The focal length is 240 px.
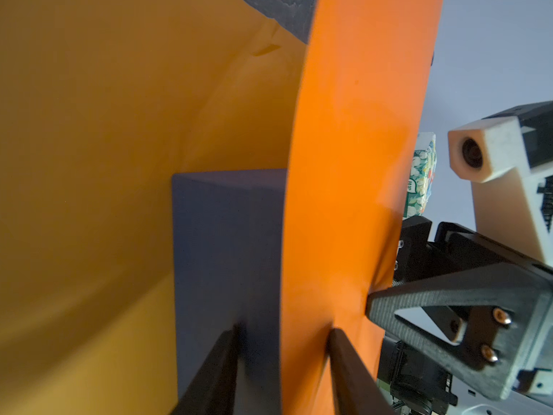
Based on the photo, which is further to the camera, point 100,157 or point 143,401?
point 143,401

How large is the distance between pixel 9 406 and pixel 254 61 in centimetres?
16.7

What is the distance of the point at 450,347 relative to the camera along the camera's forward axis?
13.4 centimetres

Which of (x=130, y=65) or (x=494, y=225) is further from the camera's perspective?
(x=494, y=225)

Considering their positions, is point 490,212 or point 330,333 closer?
point 330,333

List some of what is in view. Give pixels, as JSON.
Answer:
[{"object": "slate-blue gift box", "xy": [226, 255]}]

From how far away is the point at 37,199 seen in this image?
76mm

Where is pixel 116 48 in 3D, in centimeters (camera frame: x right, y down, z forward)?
(-5.7, -5.3, 8.6)

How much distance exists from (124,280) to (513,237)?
8.45 inches

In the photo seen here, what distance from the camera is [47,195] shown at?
3.06 inches

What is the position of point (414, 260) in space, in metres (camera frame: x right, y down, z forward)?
(0.115, 0.041, 0.202)

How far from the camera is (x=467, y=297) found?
122 millimetres

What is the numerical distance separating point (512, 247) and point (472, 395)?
11.87 inches

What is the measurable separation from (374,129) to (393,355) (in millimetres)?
445

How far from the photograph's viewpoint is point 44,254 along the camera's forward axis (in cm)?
7.9

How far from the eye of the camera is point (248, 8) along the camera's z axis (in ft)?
0.424

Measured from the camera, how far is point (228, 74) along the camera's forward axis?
0.126m

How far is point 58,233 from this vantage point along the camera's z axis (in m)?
0.082
